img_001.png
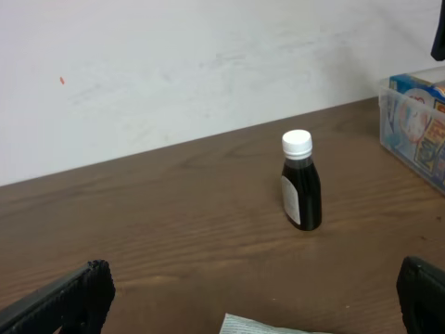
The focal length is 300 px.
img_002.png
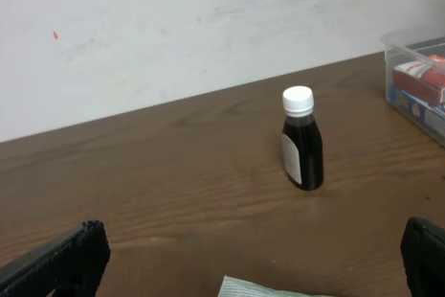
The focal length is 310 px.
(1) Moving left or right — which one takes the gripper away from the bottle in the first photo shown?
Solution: left
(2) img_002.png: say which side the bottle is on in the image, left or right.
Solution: right
